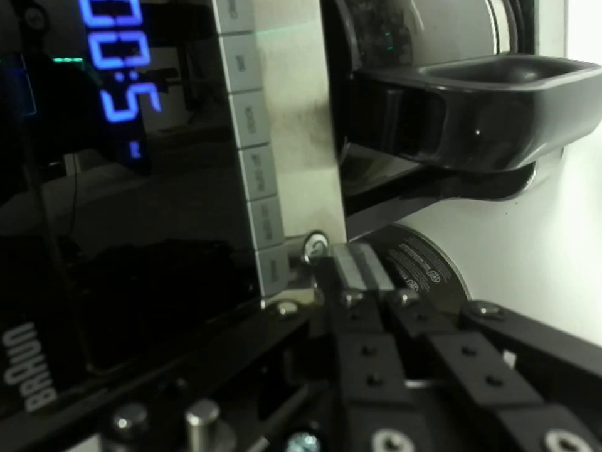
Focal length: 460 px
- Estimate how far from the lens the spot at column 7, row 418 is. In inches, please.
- ~4.2 inches.
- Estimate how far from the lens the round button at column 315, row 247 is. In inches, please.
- ~6.4 inches.
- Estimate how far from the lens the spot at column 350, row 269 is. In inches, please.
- ~5.9 inches.
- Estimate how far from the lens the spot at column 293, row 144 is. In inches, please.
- ~5.9 inches.
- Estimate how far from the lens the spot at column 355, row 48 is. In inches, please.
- ~7.4 inches.
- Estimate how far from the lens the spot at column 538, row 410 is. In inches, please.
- ~3.2 inches.
